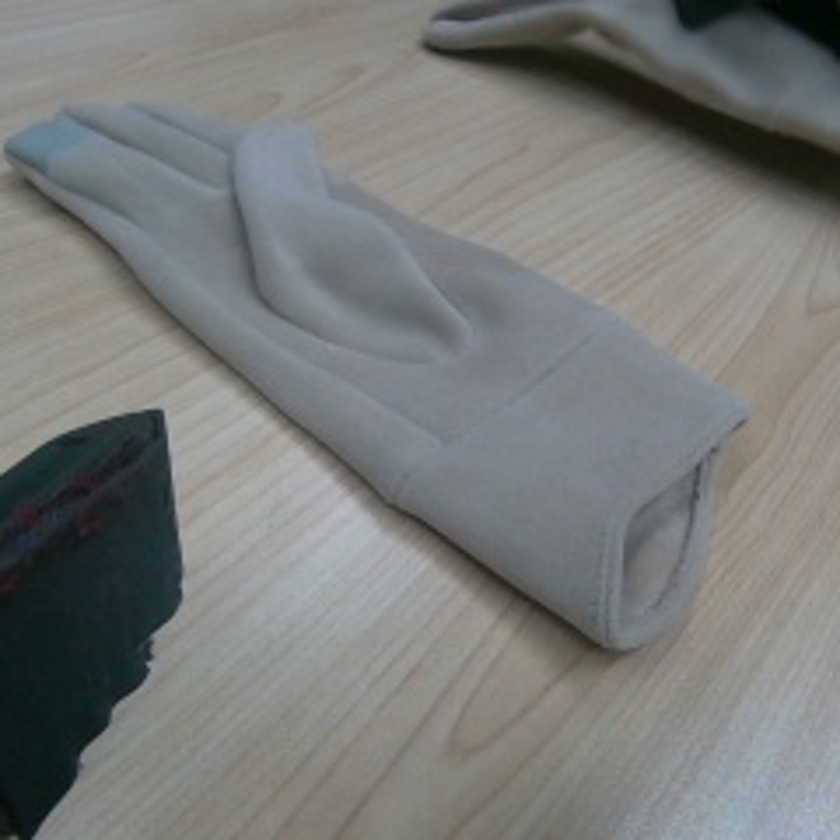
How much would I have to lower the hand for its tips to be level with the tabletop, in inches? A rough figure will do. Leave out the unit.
2
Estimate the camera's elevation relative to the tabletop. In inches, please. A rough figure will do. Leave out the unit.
5
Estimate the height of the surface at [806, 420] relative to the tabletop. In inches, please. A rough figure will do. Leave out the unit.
0
